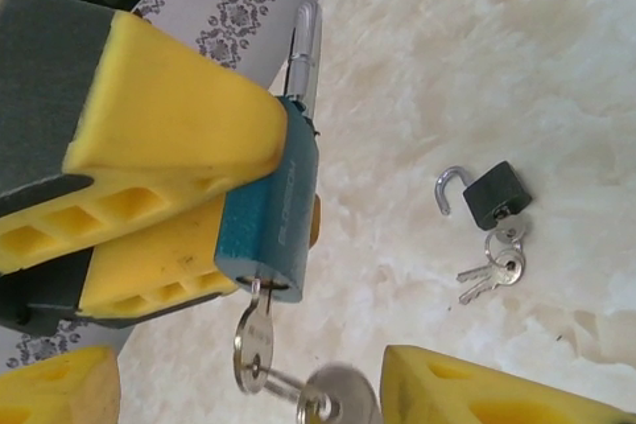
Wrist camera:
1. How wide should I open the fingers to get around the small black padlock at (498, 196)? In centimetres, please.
3.0 centimetres
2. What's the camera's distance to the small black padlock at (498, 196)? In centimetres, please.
28.6 centimetres
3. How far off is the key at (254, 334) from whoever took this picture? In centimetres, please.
10.5 centimetres
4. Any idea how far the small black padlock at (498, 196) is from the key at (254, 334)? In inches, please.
9.0 inches
